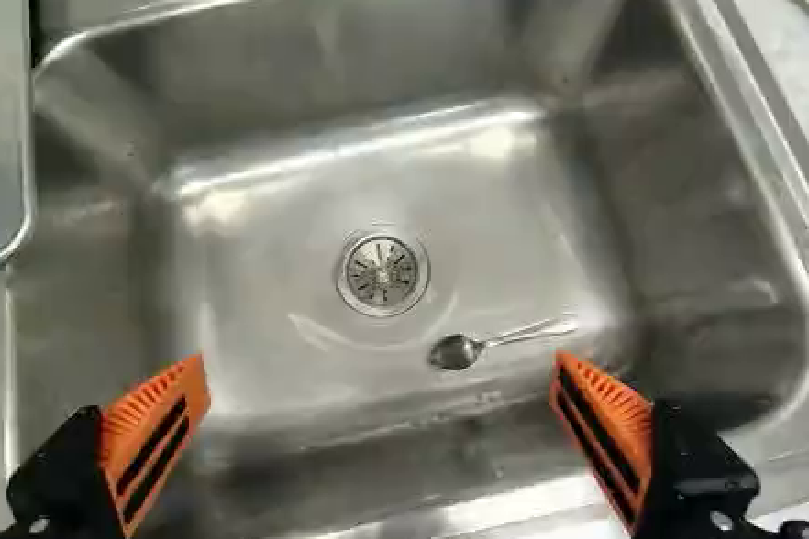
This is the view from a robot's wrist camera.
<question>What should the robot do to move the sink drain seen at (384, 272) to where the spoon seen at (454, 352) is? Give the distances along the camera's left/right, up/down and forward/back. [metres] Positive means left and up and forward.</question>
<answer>[-0.077, -0.089, -0.027]</answer>
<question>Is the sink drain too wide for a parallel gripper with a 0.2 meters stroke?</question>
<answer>no</answer>
